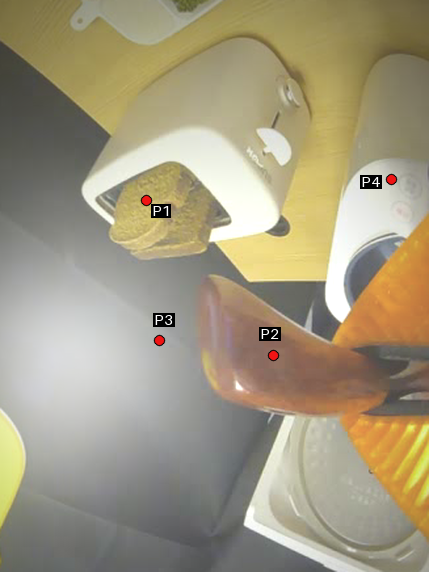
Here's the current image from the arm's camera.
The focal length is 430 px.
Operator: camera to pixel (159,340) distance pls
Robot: That's 743mm.
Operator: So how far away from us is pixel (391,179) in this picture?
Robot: Estimated at 227mm.
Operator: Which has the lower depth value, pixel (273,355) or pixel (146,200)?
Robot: pixel (273,355)
